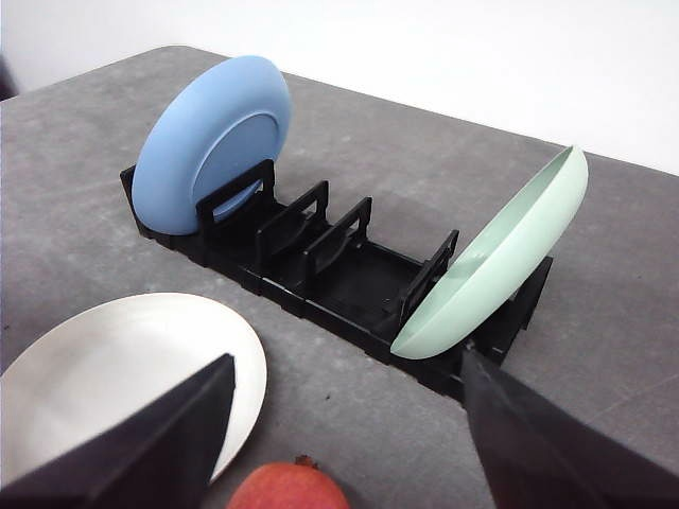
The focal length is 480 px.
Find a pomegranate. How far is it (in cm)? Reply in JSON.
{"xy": [295, 485], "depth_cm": 26.1}
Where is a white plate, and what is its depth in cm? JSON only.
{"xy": [104, 363], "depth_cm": 40.2}
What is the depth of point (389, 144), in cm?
69.0
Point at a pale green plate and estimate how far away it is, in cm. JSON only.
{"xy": [499, 260], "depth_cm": 26.7}
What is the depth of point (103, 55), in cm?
113.7
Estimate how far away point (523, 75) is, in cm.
67.4
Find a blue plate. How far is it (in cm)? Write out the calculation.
Position in the image: (227, 121)
Edge pixels: (135, 209), (282, 76)
Apparent size = sqrt((282 - 135)**2 + (209 - 76)**2) = 198 px
Physical size ~ 17.8 cm
Depth = focal length * physical size / apparent size = 480 * 17.8 / 198 = 43.2 cm
